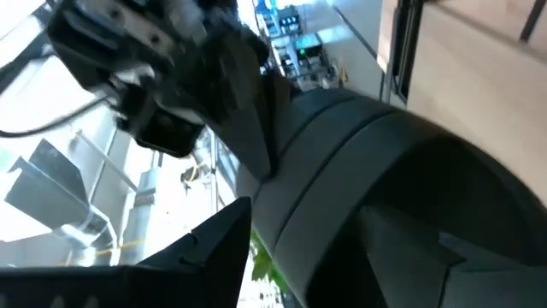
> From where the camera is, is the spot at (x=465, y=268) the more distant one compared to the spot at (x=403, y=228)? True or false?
False
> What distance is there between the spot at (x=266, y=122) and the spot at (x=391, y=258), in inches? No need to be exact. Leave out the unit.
3
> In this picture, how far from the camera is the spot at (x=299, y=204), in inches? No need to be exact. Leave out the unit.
4
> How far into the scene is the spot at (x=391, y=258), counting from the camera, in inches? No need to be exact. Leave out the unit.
3
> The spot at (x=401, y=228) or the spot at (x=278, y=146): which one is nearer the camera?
spot at (x=401, y=228)
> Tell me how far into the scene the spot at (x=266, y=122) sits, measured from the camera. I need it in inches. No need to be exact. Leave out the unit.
5
